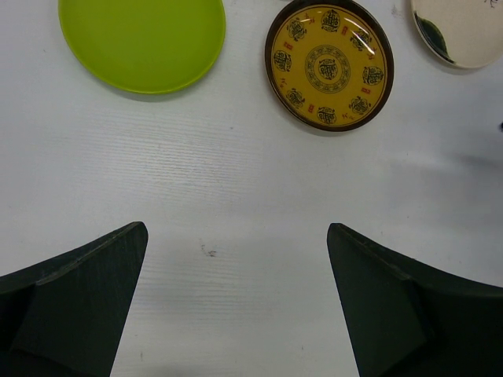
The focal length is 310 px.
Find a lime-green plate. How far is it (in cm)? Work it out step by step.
Position in the image: (142, 39)
Opposite edges: (69, 47), (222, 47)
Size in the image = 222 - 69 = 153 px
Physical size ≈ 13.9 cm
Distance from the camera = focal length * physical size / size in the image = 310 * 13.9 / 153 = 28.2 cm
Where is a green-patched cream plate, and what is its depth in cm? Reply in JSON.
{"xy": [460, 32], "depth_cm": 37.9}
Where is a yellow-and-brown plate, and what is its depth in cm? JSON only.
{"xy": [331, 64], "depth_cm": 34.1}
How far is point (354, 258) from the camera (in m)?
0.11
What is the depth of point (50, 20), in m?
0.29
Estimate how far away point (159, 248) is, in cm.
30.1
